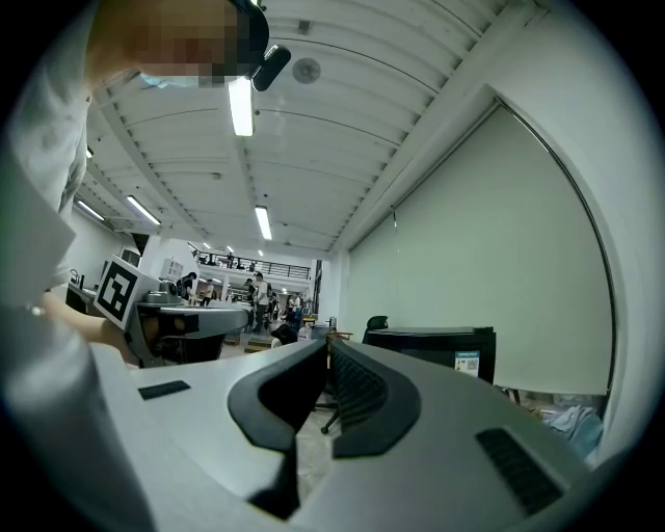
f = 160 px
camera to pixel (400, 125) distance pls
Roughly 1.211 m
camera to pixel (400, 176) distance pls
Roughly 1.584 m
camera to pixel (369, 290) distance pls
Roughly 2.409 m
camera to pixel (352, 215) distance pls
Roughly 2.803 m
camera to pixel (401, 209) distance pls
Roughly 1.858 m
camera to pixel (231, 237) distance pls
Roughly 3.709 m
